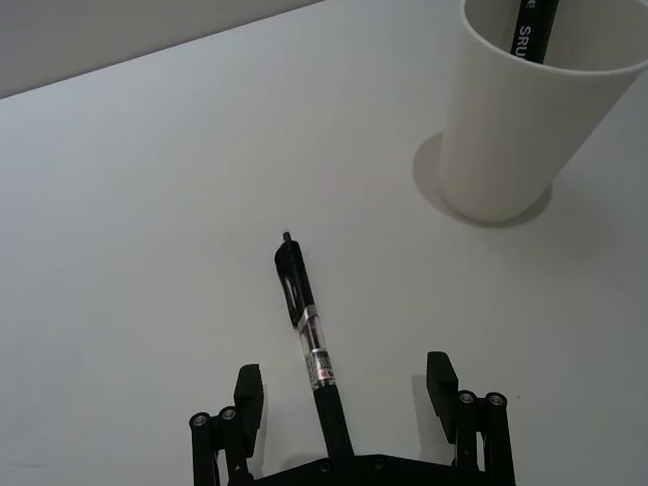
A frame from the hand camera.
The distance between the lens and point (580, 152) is 29.1cm.
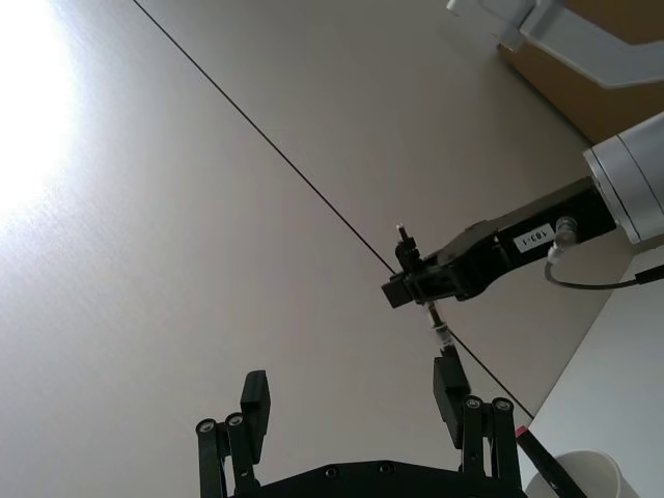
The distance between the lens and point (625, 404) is 49.9cm.
